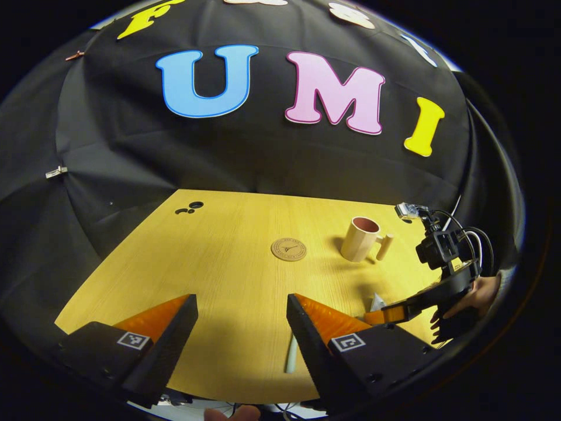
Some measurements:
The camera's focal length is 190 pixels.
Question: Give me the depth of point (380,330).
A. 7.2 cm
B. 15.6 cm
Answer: A

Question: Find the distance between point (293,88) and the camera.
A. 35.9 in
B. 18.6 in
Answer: B

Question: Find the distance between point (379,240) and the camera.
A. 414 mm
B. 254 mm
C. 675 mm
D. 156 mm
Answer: A

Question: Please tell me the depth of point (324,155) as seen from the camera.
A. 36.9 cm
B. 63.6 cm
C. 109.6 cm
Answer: B

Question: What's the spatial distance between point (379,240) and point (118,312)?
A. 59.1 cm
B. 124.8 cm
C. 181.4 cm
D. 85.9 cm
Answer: A

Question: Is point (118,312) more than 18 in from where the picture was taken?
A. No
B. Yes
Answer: A

